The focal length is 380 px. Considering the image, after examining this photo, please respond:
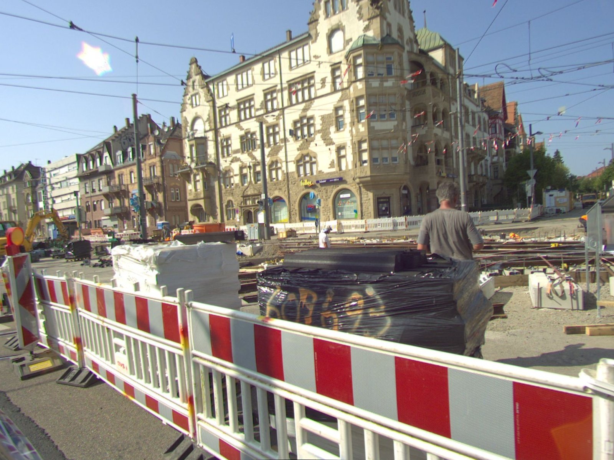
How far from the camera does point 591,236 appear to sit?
7.38 metres

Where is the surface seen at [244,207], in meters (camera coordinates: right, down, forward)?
(-7.20, -2.53, 43.74)

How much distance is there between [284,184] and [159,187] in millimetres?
23577

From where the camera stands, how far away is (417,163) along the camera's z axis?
1505 inches

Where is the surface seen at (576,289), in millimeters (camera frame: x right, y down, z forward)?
(4955, 1074, 7116)

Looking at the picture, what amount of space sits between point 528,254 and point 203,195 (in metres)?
39.7

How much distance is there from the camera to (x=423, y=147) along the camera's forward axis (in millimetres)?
39348

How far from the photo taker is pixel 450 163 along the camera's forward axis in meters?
39.8

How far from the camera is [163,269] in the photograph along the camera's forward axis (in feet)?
48.4

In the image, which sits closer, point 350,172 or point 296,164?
point 350,172

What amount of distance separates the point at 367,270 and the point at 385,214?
2579 cm

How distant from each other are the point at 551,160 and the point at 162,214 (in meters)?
56.5

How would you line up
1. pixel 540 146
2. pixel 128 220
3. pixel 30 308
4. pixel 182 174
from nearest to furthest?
1. pixel 30 308
2. pixel 182 174
3. pixel 540 146
4. pixel 128 220

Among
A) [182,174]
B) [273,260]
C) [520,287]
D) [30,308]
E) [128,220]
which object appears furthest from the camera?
[128,220]

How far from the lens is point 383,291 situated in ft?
28.3

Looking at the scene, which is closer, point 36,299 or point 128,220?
point 36,299

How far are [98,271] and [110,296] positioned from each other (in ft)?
26.4

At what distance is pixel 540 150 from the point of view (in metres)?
54.7

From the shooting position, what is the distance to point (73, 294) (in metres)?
9.91

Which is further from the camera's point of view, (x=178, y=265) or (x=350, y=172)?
(x=350, y=172)

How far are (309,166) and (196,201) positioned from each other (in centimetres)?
1693

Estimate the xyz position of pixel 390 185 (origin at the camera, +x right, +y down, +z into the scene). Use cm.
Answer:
(727, -377, 3328)

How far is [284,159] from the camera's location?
129 feet
